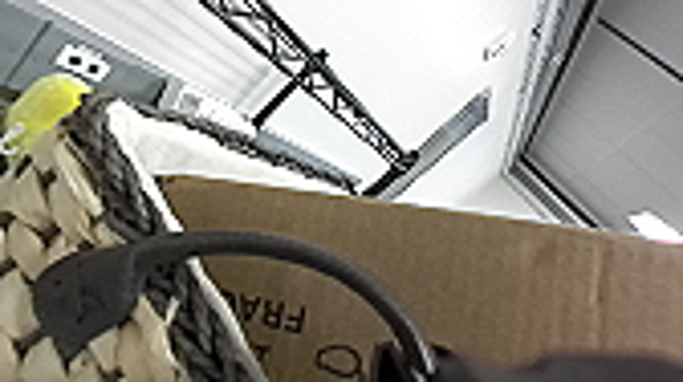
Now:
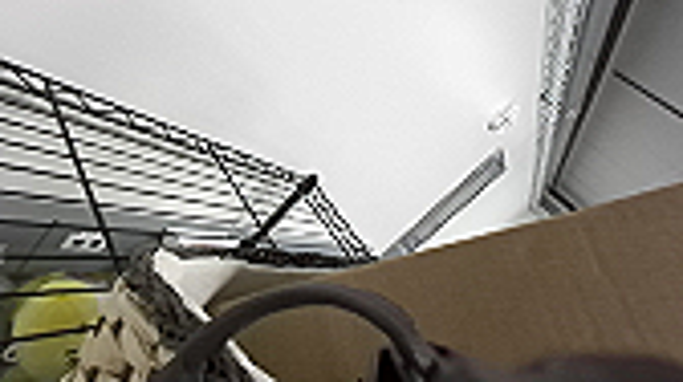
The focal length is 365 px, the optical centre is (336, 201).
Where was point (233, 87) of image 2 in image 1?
out of view
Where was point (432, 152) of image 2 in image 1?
[430, 69]
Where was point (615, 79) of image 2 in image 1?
[599, 26]
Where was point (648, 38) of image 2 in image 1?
out of view
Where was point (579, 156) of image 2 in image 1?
[553, 119]
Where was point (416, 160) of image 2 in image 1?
[414, 75]
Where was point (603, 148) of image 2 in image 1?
[578, 107]
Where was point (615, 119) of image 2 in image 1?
[594, 74]
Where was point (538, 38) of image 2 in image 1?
out of view
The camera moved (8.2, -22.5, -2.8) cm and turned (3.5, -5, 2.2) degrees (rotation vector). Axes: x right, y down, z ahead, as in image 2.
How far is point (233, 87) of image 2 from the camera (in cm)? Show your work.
Same point in image 1: out of view, so can't triangulate
Depth by eye: about 61.4 cm
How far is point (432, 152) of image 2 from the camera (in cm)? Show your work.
Same point in image 1: (430, 69)
Lens distortion: small
Corrected for the turn = (430, 69) rotated by (-3.5, 5, -2.2) degrees = (458, 87)
Disparity in y = 87 - 152 = -65 px
Pixels from centre = 87 - 201 = -114 px
Depth = (focal length * move down - pixels from centre * move ahead) / disparity = (365 * (-22.5) - (-114) * (-2.8)) / (-65) = (-8212.5 - 319.2) / (-65) = -8531.7 / (-65) = 131.3 cm
